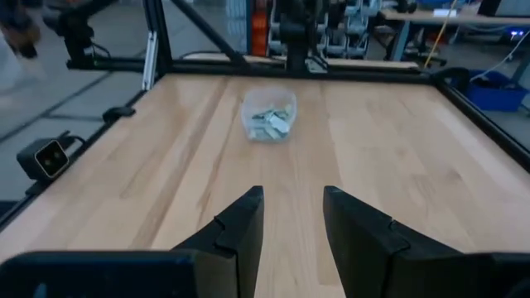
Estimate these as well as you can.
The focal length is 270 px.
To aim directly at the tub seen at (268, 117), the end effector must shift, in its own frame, down.
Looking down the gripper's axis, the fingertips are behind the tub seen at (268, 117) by 0.378 m.
